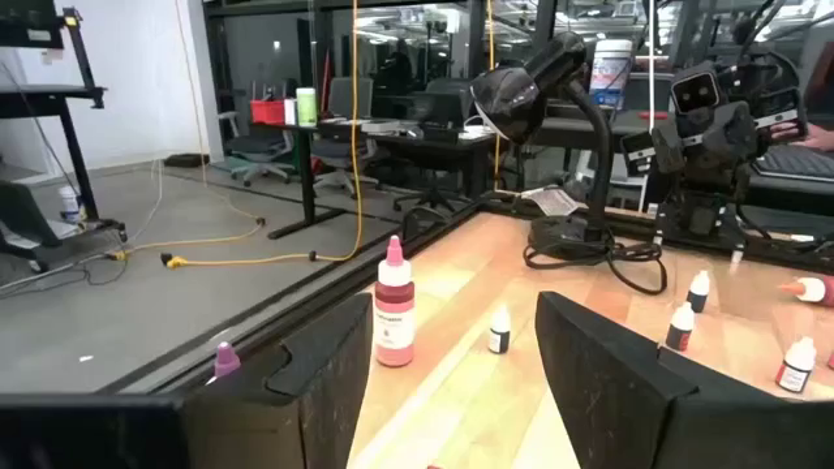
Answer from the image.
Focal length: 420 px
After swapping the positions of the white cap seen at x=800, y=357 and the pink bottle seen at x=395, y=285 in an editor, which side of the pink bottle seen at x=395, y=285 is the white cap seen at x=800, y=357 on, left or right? left
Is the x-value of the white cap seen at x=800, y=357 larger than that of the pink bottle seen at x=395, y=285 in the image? yes
